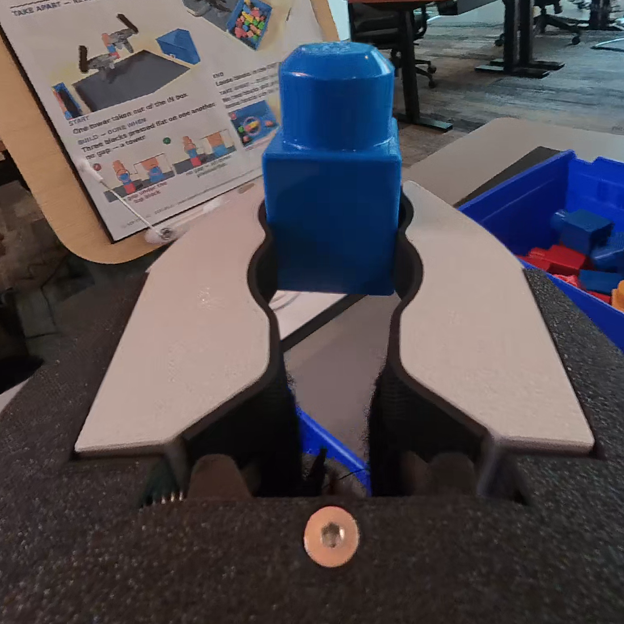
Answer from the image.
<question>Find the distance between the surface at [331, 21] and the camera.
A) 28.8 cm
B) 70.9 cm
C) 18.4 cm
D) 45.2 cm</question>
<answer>D)</answer>
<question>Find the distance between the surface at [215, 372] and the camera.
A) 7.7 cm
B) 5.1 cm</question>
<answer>A)</answer>
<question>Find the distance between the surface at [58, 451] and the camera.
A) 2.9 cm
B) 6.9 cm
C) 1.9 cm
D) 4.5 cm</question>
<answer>B)</answer>
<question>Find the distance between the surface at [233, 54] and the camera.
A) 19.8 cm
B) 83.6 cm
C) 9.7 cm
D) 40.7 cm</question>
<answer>D)</answer>
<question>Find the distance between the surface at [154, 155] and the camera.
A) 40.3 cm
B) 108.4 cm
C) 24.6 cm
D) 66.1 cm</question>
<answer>A)</answer>
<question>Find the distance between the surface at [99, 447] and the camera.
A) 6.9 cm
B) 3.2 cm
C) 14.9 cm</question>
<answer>A)</answer>
